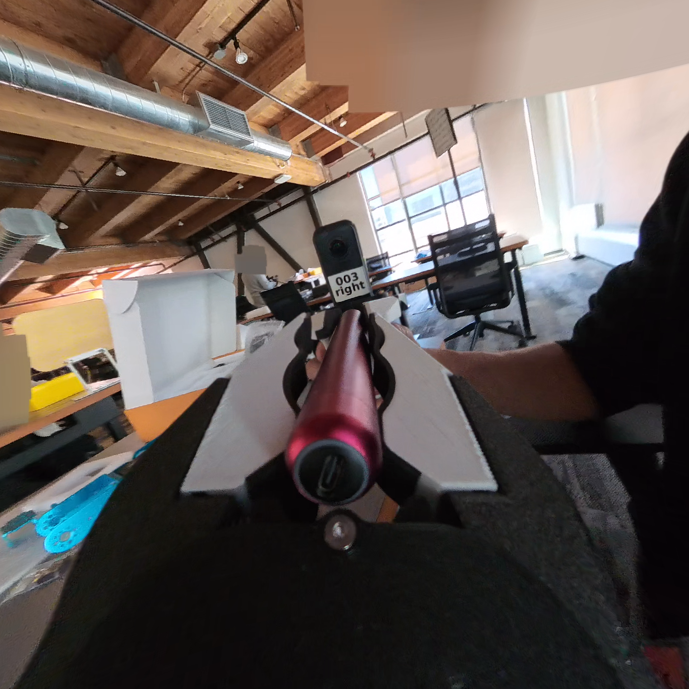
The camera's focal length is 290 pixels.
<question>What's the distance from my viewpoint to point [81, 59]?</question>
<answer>around 101.5 in</answer>
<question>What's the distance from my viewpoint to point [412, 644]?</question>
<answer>around 1.6 in</answer>
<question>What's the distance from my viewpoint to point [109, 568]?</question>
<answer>around 2.0 in</answer>
